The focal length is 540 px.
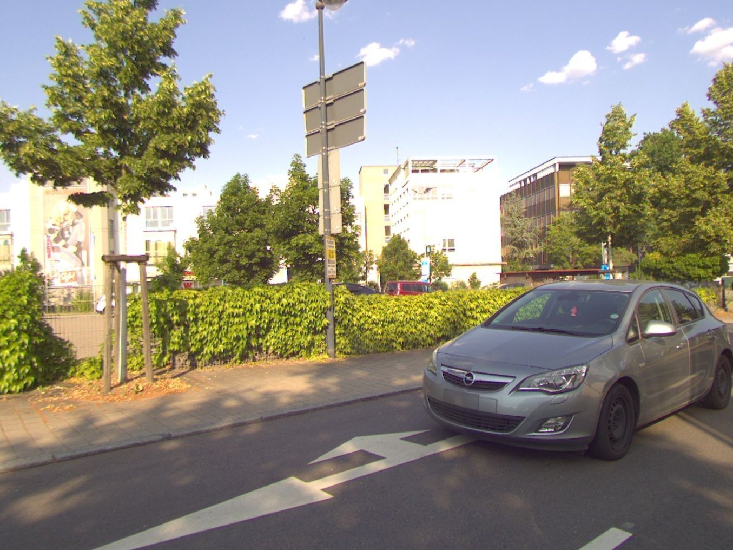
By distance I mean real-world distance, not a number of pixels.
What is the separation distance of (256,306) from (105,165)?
116 inches

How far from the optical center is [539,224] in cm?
7559

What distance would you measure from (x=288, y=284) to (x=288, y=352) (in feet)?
3.54

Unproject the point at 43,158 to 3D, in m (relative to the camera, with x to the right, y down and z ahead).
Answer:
(-3.39, -1.17, 5.51)

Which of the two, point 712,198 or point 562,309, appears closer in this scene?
point 562,309

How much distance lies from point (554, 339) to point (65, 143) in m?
5.49

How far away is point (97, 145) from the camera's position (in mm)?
6585

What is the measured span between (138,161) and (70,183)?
867 mm

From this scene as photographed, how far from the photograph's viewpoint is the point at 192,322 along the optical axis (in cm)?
775

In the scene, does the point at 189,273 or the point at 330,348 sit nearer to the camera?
the point at 330,348

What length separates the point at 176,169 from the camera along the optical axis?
6142 mm

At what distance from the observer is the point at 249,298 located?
8348 mm

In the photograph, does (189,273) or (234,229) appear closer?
(234,229)

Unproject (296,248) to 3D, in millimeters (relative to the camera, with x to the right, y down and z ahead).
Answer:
(-2432, -868, 18402)

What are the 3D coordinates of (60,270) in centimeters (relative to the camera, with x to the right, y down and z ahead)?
(-3393, -51, 5825)

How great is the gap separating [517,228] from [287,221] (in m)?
62.4

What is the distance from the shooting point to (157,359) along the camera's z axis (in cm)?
786

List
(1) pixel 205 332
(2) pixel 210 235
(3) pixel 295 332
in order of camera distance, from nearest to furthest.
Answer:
1. (1) pixel 205 332
2. (3) pixel 295 332
3. (2) pixel 210 235

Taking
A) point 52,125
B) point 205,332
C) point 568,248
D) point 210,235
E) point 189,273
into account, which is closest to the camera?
point 52,125

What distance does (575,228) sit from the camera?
15.4 m

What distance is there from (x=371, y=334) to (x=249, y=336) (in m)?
2.48

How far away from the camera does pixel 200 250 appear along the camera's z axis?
2517 centimetres

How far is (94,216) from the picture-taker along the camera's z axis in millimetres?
58696
